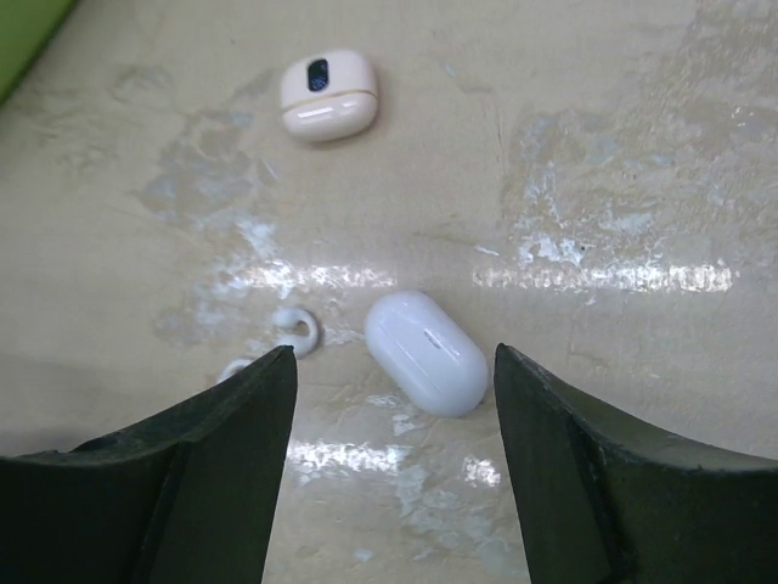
The axial distance from the jaws to the white oval capsule at (435,364) is 3.3 cm.
The charging case at (328,88) appears at a camera distance of 24.3 cm.
The off-center distance of the white oval capsule at (435,364) from the gripper centerline is 1.8 cm to the right.
The lateral offset of the charging case at (328,88) from the gripper fingertips is 3.4 cm to the left.
